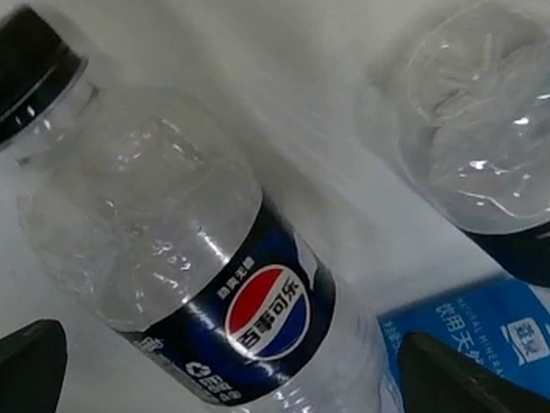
In the camera view, does sliding the black-labelled bottle at pixel (147, 218) away from the black cap at pixel (19, 68) mean moving it left or right?
Right.

If a tag for the gripper must sit beside it facing the black cap at pixel (19, 68), should it go on the gripper's left or right side?
Left.

After rotating the image 180 degrees, would the black-labelled bottle at pixel (147, 218) be shown higher than the black cap at pixel (19, 68)?
Yes.

If the left and right halves of the photo were swapped, would the black-labelled bottle at pixel (147, 218) end up in the right half?
Yes.

